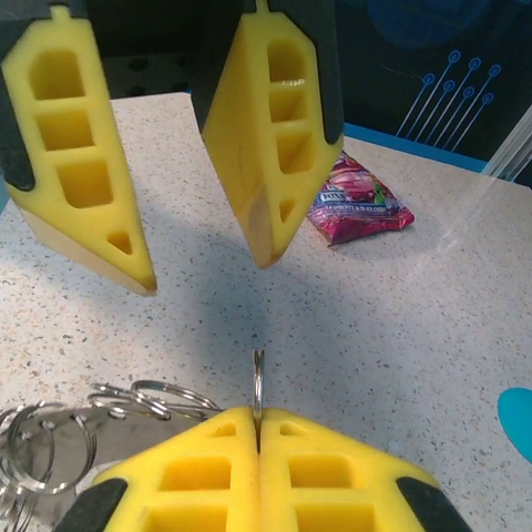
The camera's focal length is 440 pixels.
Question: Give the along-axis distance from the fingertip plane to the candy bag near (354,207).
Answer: About 344 mm

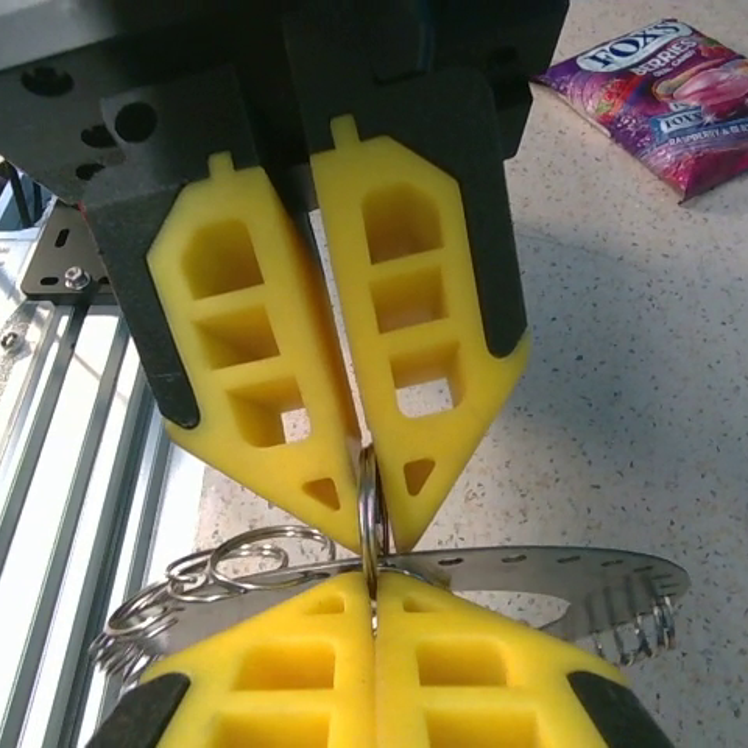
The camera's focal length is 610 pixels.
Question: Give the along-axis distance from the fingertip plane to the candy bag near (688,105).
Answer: About 360 mm

